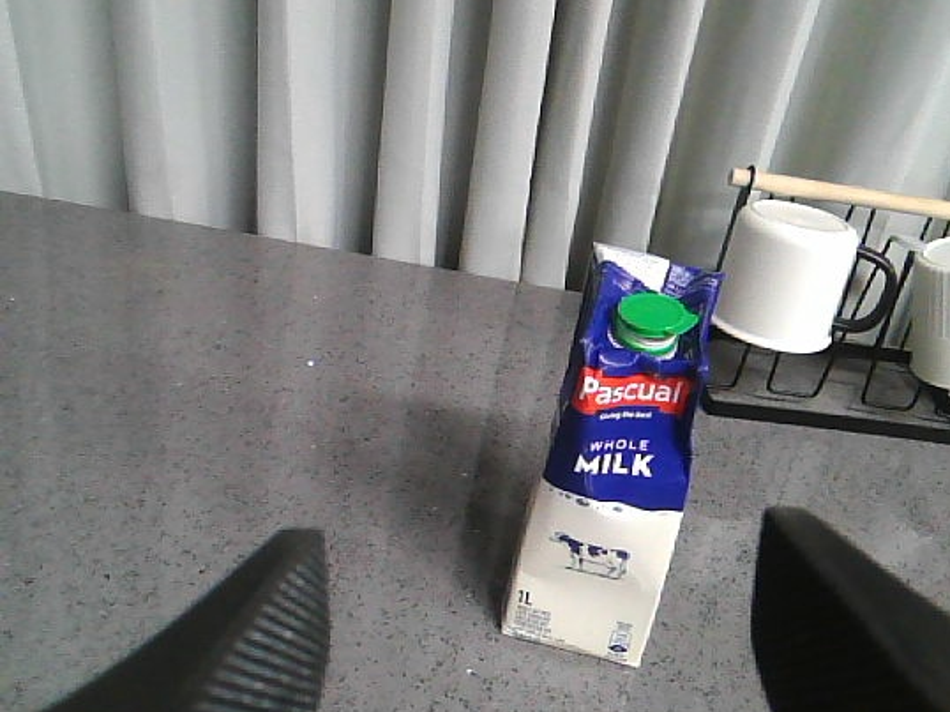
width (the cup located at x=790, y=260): 0.131 m
